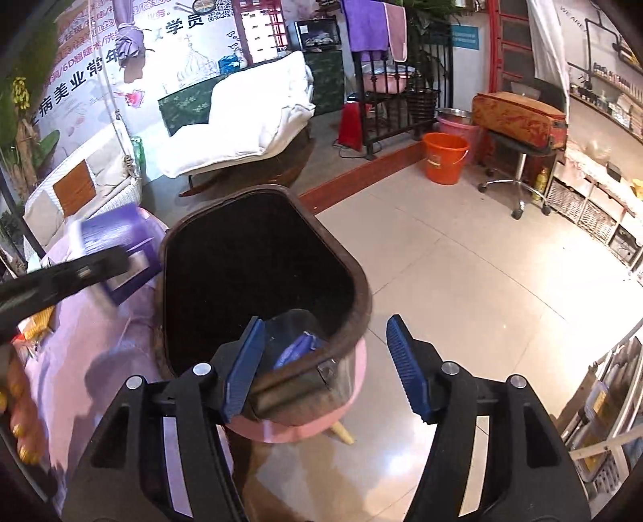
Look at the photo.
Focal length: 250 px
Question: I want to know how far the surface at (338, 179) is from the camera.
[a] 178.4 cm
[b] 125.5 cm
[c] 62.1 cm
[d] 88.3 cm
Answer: b

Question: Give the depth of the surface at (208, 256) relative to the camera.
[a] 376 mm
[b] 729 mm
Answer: a

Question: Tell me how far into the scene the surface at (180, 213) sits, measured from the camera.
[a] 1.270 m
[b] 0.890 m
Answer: a

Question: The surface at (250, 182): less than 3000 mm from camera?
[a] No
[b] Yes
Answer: b

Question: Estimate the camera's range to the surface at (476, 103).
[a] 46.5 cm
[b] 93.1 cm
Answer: b

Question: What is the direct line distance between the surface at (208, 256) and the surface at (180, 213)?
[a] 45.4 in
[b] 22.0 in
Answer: a

